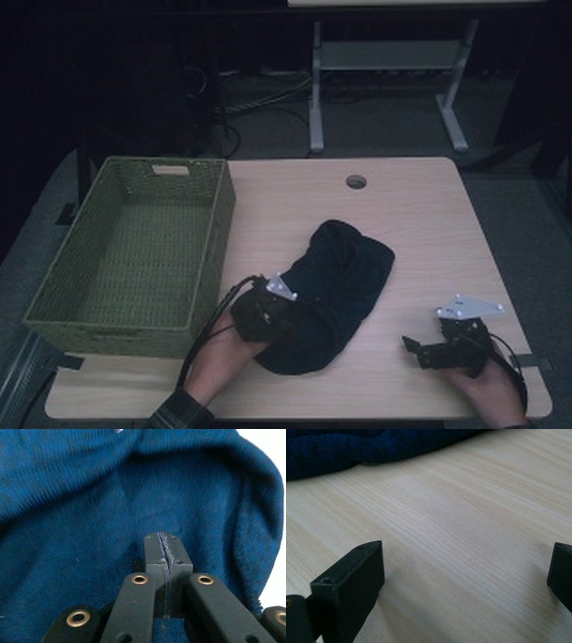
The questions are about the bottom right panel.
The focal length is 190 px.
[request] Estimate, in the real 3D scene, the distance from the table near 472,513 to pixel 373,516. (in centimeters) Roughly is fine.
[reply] 6 centimeters.
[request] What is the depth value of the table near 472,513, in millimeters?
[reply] 122 millimeters.
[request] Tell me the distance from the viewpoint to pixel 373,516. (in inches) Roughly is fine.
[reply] 5 inches.
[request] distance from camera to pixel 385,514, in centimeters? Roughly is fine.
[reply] 13 centimeters.
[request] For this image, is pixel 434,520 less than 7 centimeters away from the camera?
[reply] No.
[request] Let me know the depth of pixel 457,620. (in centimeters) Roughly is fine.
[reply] 9 centimeters.
